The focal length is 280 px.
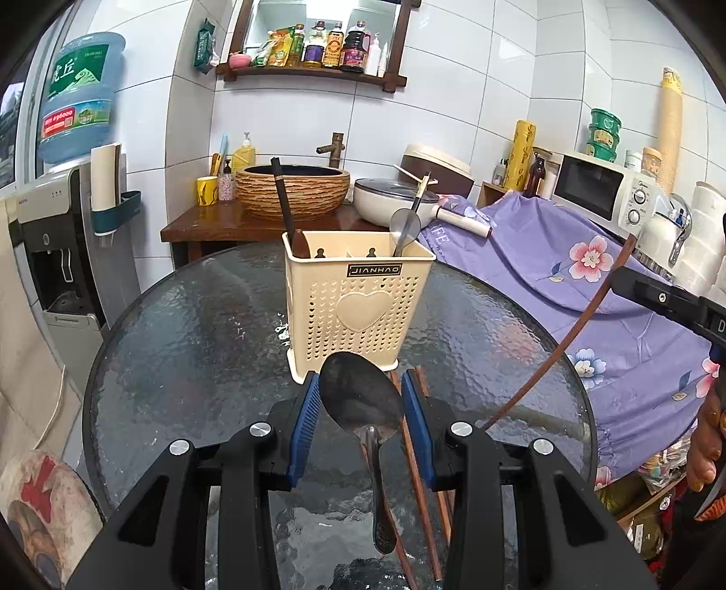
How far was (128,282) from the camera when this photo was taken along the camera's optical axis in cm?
69.4

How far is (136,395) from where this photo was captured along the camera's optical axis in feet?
0.764

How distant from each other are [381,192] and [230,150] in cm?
71.2

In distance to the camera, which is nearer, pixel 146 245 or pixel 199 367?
pixel 199 367

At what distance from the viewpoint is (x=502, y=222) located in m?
0.930

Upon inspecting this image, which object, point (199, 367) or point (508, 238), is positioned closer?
point (199, 367)

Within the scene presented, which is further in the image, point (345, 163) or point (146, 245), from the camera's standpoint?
point (345, 163)

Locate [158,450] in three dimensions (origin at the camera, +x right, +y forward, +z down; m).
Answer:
(-0.201, 0.191, 0.143)

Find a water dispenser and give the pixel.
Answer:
(55,254)

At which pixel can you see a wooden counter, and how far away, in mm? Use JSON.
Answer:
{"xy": [218, 227], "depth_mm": 697}

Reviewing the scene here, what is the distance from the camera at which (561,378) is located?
366 mm

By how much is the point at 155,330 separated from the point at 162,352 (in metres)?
0.055

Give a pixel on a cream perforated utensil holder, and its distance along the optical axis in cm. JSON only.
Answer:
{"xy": [359, 309], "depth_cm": 26.9}

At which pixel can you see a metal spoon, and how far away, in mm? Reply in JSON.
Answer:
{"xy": [359, 400], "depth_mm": 123}

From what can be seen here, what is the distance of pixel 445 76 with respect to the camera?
89.5 centimetres

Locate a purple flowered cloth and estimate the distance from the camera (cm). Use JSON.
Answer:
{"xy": [567, 272], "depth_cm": 70.3}

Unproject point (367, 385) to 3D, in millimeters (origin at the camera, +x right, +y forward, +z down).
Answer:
(2, 126, 37)

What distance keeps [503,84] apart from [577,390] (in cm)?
140.5

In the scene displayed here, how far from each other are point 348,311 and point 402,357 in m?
0.139

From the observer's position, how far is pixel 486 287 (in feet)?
2.013

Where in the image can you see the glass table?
[182, 363]

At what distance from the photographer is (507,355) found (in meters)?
0.404

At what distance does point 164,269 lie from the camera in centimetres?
77.2
